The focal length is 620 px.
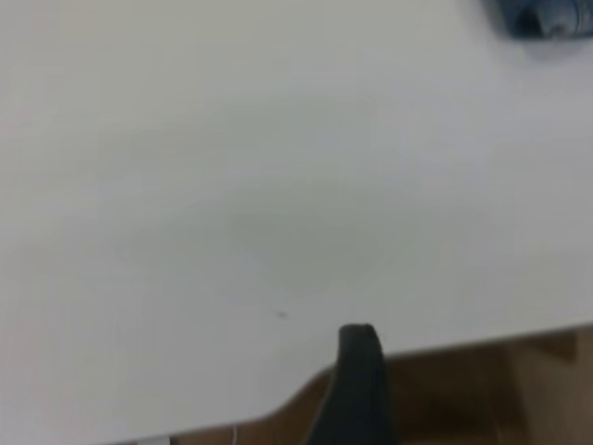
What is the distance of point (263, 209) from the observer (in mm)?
441

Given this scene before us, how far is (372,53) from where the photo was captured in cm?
50.5

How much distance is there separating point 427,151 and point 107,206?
235 millimetres

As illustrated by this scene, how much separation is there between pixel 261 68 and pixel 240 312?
20.9cm

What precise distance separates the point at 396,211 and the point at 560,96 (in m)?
0.161

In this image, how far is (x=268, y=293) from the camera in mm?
410

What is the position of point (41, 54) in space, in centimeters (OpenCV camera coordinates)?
(-21.0, -13.9, 51.8)

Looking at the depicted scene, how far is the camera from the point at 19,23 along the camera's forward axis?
0.535 m

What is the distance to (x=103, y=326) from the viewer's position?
15.93 inches

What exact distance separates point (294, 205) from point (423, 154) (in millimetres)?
103

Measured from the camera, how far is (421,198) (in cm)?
43.9

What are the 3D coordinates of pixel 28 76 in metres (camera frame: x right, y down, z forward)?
(-0.216, -0.118, 0.508)

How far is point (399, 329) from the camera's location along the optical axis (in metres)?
0.393

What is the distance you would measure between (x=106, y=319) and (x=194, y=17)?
270 millimetres

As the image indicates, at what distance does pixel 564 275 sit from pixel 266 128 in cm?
23.5

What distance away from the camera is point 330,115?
0.478 meters

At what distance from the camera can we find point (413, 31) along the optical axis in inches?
20.23

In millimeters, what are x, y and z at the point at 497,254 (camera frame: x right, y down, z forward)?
(134, 22, 415)
